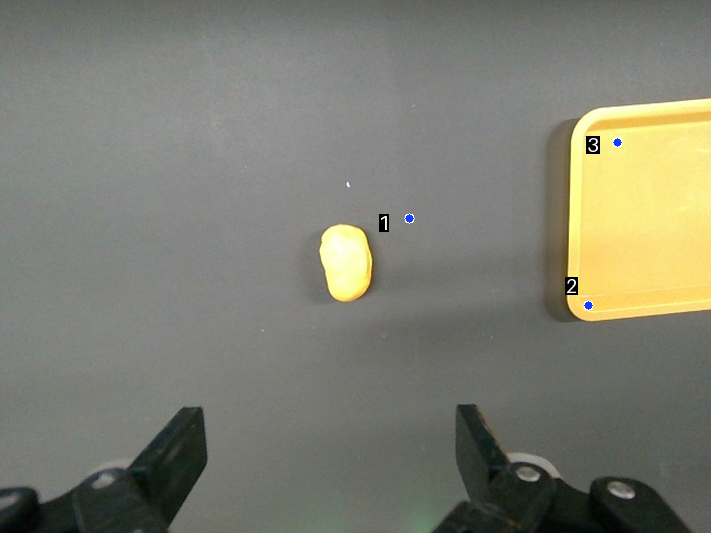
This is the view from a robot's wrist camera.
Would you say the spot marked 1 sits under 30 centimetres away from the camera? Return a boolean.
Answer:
False
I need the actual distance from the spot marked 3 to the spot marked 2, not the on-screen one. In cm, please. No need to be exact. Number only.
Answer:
21
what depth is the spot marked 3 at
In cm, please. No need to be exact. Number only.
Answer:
54
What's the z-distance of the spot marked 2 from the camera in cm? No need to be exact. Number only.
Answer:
58
